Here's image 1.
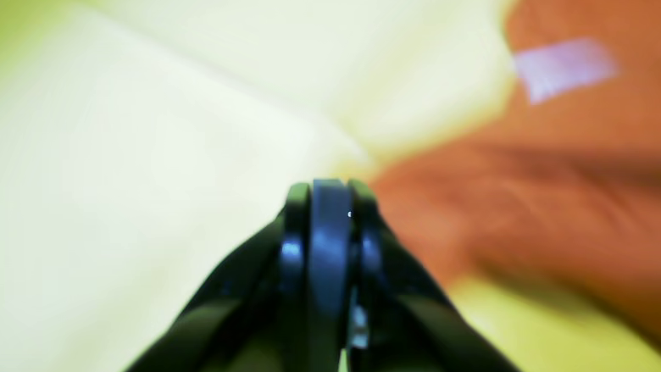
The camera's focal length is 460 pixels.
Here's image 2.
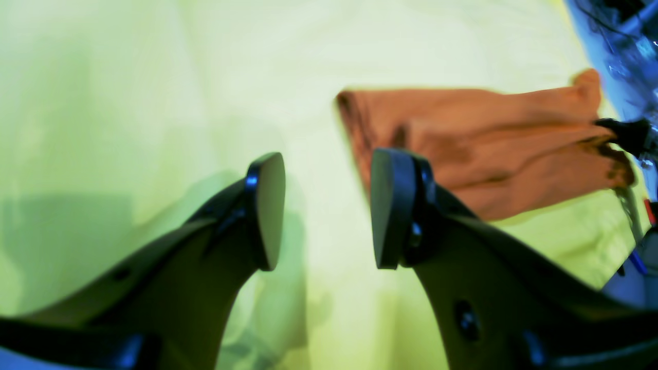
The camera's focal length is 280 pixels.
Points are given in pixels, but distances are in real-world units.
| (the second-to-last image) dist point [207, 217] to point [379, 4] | 14 cm. |
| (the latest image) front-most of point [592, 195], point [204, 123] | Point [204, 123]. |
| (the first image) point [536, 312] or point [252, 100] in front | Point [536, 312]. |
